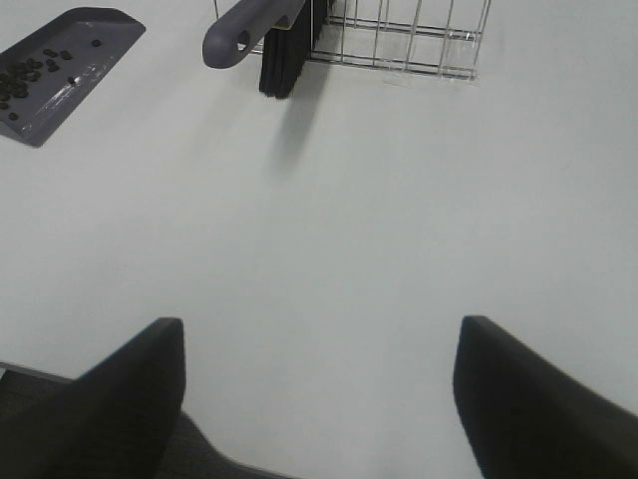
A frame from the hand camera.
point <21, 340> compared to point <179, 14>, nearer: point <21, 340>
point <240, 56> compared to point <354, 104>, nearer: point <240, 56>
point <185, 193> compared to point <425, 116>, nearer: point <185, 193>
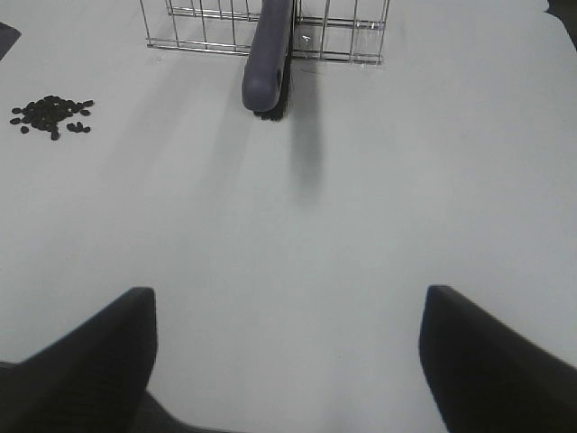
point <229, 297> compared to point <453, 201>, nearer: point <229, 297>
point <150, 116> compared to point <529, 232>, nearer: point <529, 232>
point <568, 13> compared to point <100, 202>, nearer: point <100, 202>
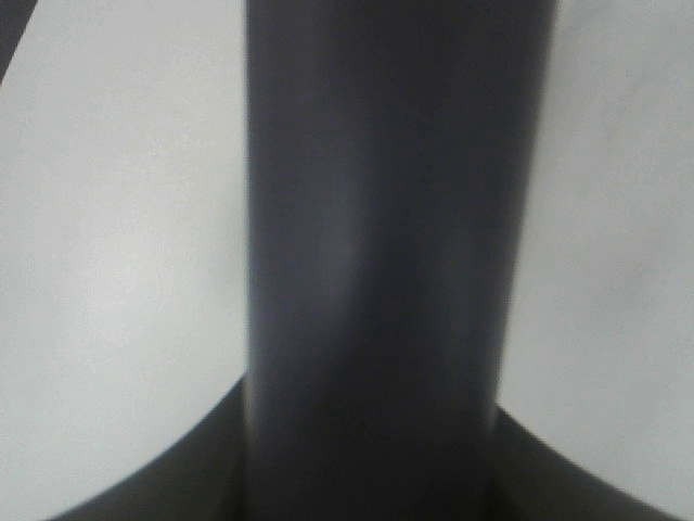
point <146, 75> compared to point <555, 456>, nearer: point <555, 456>
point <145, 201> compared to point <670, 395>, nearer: point <145, 201>
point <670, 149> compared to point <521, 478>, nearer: point <521, 478>
